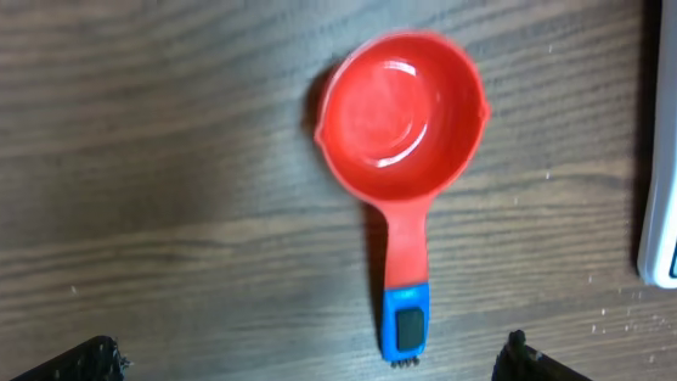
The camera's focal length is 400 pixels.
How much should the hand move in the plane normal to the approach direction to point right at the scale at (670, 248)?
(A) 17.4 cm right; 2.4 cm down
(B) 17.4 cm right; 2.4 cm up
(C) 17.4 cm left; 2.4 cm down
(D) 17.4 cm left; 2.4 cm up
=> A
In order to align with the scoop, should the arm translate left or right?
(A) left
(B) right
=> B
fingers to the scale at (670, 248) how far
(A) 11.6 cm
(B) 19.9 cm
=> B
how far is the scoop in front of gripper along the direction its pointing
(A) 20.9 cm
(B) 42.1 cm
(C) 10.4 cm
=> C
